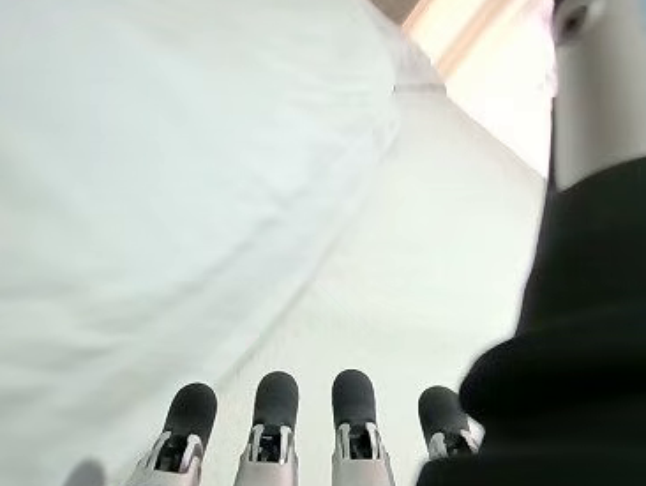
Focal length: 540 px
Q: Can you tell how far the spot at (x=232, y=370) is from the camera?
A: Approximately 281 mm
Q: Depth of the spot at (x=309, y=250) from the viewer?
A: Approximately 365 mm
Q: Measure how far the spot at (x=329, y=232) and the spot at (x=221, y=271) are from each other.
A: Approximately 104 mm
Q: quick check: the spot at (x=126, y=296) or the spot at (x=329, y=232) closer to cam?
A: The spot at (x=126, y=296)
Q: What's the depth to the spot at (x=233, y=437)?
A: Approximately 257 mm
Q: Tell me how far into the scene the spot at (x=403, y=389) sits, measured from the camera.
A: Approximately 326 mm
